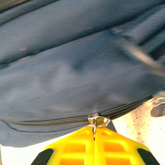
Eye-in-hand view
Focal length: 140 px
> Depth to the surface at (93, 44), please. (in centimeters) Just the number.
7.4
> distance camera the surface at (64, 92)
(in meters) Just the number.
0.078
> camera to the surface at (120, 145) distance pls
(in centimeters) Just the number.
6.9
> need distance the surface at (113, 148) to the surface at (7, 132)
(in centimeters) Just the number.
8.9
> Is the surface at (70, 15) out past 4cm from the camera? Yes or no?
Yes
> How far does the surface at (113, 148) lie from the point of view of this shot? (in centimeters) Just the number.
7.1
